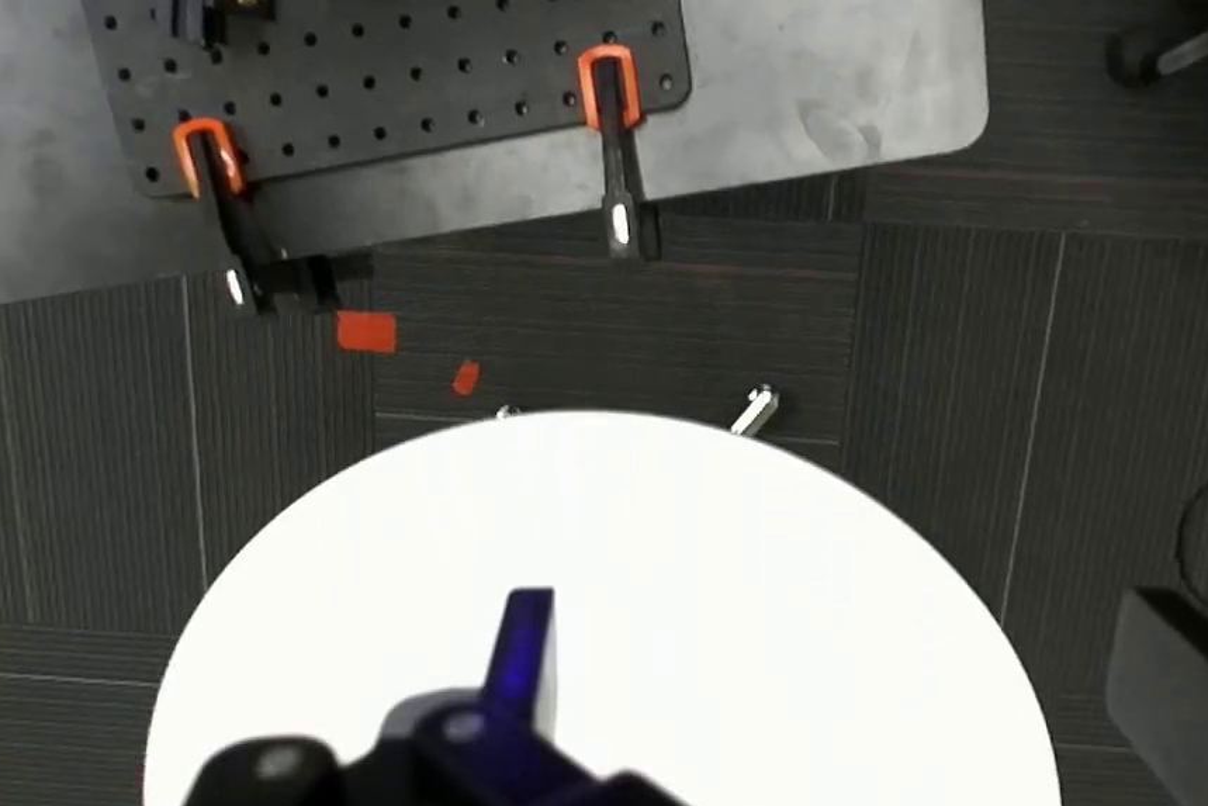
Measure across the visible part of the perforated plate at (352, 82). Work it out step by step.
Real span ≈ 32.3 cm
Edges: (110, 97), (685, 97)
Span in pixels = 685 − 110 = 575 px
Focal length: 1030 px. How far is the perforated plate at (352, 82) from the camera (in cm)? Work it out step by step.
Depth = focal length × real span / span in pixels = 1030 × 32.3 / 575 = 57.9 cm
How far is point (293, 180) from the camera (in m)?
0.59
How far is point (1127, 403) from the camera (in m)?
1.34
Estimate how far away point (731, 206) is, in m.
1.29
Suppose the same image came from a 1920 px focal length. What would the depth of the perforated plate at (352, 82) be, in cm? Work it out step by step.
Depth = focal length × real span / span in pixels = 1920 × 32.3 / 575 = 107.9 cm
